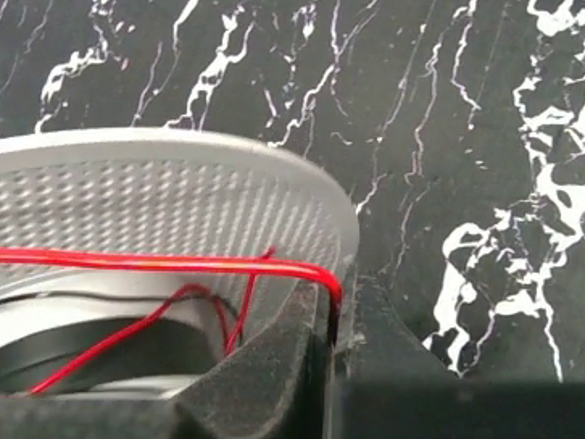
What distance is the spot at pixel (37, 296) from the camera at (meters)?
0.193 m.
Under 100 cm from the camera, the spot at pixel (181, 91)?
Yes.
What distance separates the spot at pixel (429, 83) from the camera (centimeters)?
33.4 cm.
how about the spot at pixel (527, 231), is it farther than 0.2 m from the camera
Yes.
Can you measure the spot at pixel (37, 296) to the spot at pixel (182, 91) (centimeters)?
25.4 cm.
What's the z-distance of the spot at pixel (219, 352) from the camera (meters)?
0.224 m.
